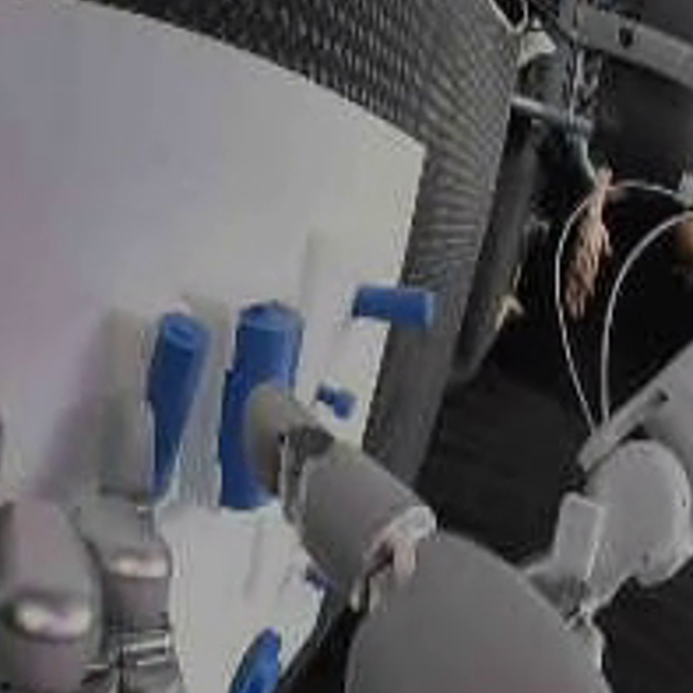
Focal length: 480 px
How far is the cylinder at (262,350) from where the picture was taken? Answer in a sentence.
The camera is 151 millimetres from the cylinder at (262,350).
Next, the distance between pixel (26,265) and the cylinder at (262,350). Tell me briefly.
approx 75 millimetres
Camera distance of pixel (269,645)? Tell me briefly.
Maybe 303 millimetres.
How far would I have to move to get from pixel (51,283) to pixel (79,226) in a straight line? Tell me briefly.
Estimated: 14 millimetres.
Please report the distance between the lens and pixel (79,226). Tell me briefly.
109 millimetres, roughly.
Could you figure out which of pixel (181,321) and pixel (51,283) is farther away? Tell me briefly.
Pixel (181,321), I'd say.
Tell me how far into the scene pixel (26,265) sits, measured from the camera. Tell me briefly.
96 millimetres or so.
